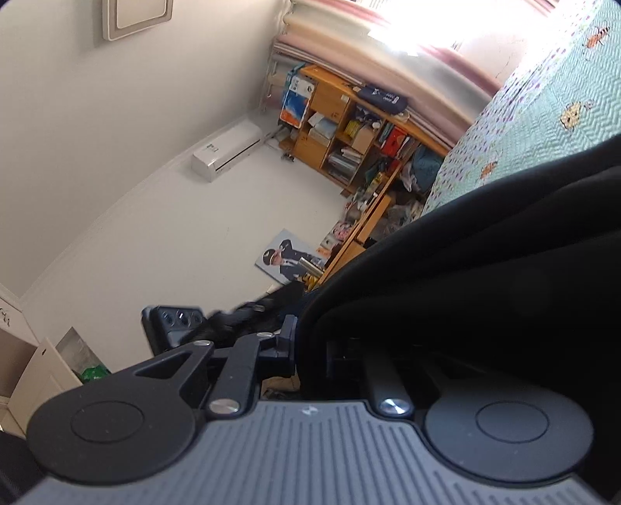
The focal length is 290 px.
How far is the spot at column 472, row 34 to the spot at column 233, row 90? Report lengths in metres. 2.35 metres.
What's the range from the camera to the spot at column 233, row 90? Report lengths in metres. 2.56 metres.
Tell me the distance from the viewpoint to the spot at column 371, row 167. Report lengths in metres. 2.69 metres.
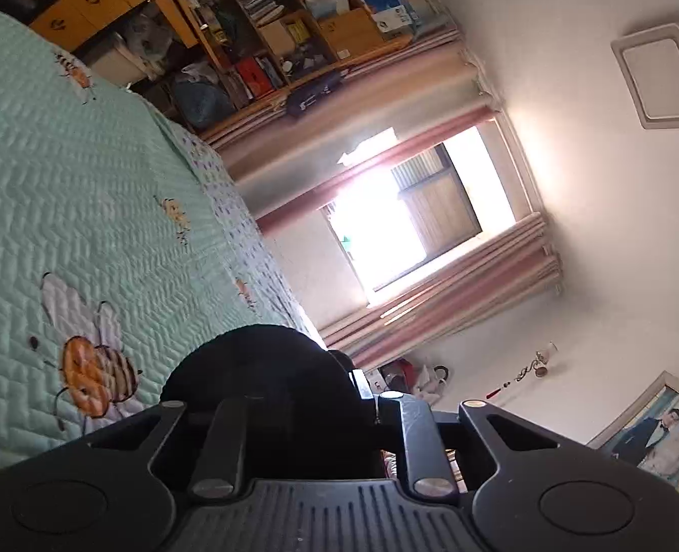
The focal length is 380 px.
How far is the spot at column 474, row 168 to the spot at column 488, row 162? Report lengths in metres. 0.25 metres.
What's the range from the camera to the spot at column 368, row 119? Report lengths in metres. 2.49 metres.
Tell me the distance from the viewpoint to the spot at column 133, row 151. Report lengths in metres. 0.58 metres.
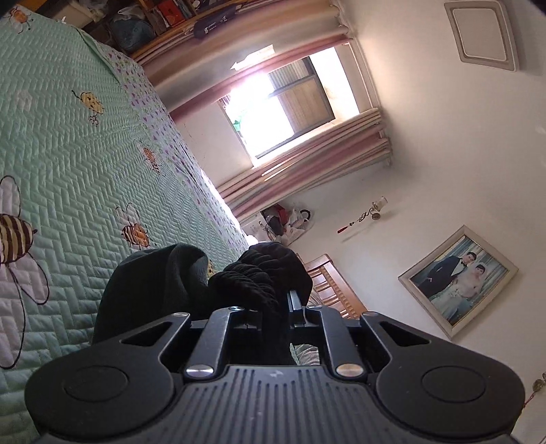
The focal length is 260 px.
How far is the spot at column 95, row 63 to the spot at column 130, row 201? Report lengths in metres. 0.55 metres.
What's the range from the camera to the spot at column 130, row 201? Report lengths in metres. 0.47 metres.
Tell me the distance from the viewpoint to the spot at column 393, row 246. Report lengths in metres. 2.21 metres.
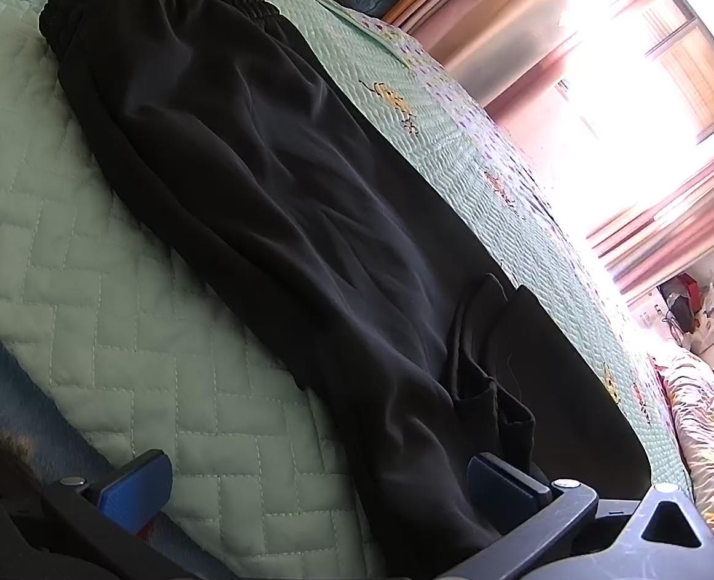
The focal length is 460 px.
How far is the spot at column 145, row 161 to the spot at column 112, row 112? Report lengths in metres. 0.03 metres.
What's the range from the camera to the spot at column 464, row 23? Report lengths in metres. 2.03 metres.
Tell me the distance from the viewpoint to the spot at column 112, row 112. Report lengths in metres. 0.17 metres.
